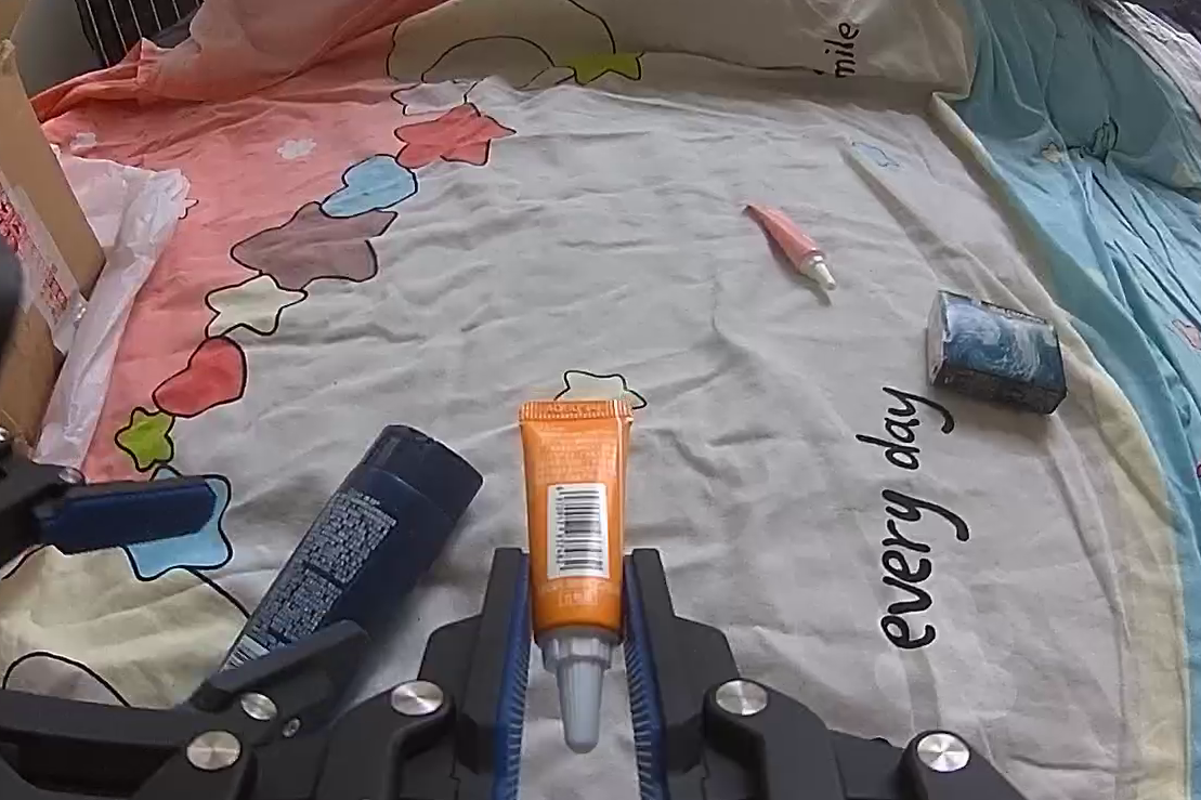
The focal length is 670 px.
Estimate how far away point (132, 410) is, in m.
0.262
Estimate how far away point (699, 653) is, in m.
0.090
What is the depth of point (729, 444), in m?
0.239
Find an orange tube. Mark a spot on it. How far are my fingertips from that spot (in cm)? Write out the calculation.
Where the fingertips would meet: at (579, 588), depth ~ 12.9 cm
Orange tube: at (575, 443), depth ~ 13.6 cm
Forward = object depth - fingertip depth = 13.6 - 12.9 = 0.7 cm
Right of the fingertips ~ -0.1 cm
Down from the fingertips ~ -2.9 cm
Total distance = sqrt(forward**2 + right**2 + down**2) = sqrt(0.7**2 + (-0.1)**2 + (-2.9)**2) = 3.0 cm
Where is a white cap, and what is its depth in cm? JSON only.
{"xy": [575, 654], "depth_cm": 10.2}
